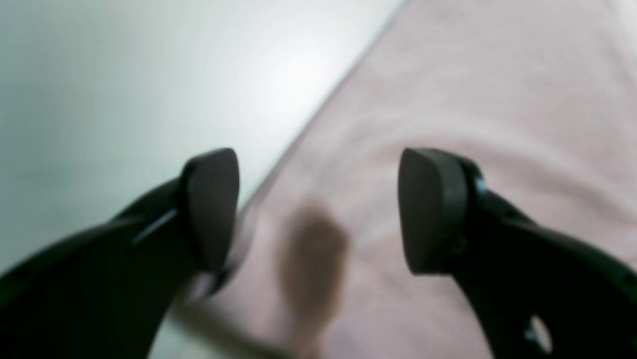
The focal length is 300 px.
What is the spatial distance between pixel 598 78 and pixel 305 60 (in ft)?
0.95

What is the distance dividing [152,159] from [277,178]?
0.06 metres

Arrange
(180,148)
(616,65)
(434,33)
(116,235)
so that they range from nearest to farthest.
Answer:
(116,235) → (180,148) → (434,33) → (616,65)

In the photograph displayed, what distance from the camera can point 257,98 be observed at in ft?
0.49

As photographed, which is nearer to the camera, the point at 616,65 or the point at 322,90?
the point at 322,90

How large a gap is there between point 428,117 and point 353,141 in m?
0.06

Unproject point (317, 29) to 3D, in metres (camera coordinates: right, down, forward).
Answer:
(0.000, -0.083, 0.166)

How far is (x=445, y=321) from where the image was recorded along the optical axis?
0.18 m

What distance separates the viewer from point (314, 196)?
0.16 m

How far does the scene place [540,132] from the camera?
9.07 inches

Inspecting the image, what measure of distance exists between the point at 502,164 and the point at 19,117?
268 mm

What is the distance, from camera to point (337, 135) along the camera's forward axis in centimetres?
16.5

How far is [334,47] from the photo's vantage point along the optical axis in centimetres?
16.9

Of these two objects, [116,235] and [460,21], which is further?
[460,21]

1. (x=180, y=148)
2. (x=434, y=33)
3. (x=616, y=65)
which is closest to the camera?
(x=180, y=148)

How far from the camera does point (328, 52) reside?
167mm

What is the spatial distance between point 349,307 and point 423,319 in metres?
0.05

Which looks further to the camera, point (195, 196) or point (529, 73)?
point (529, 73)

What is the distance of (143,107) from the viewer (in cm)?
13.1

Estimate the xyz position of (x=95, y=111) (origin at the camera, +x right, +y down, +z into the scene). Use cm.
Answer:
(-9.3, -2.8, 12.4)

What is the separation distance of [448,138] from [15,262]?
22.5 centimetres

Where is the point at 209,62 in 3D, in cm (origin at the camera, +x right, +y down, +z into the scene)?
(-5.2, -5.6, 14.3)

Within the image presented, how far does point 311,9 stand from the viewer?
0.17m
